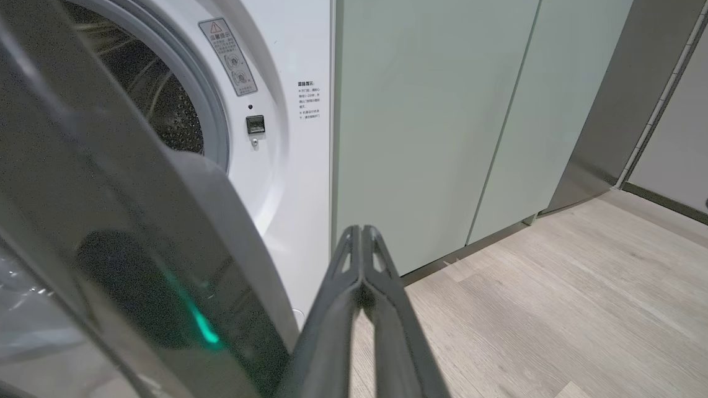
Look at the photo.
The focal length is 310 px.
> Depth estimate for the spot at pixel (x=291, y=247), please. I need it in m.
0.49 m
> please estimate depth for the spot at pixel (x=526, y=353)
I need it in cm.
67 cm
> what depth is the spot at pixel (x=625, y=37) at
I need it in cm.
75 cm
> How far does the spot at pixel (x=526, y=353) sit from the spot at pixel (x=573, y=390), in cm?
11 cm
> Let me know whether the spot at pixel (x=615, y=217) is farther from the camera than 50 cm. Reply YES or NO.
YES
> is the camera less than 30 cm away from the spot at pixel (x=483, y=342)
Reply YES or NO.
NO
